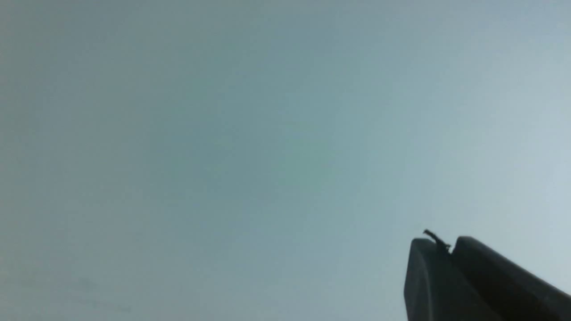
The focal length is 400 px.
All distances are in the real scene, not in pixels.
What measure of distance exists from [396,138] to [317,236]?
6.00 inches

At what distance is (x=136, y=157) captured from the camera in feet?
1.549

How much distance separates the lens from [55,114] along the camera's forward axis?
457mm

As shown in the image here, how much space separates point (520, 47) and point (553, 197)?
18.4 cm

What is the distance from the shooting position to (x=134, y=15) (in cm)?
42.5

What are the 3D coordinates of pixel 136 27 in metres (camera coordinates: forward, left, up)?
(0.428, 0.159, 0.146)

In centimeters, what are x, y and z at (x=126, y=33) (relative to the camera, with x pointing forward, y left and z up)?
(43.0, 17.1, 14.1)

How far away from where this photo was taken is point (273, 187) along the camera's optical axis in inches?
18.96

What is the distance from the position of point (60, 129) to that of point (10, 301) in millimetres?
247

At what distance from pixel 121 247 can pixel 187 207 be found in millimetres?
101

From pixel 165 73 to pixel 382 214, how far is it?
0.299m

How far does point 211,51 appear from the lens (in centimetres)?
43.6

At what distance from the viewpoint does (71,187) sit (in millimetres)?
483

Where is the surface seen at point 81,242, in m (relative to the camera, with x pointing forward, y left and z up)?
(0.502, 0.256, -0.096)

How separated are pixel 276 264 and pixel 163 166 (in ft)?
0.602

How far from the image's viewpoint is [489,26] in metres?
0.433

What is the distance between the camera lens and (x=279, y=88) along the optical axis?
1.472 feet

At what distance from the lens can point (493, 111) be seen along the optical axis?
0.456 meters
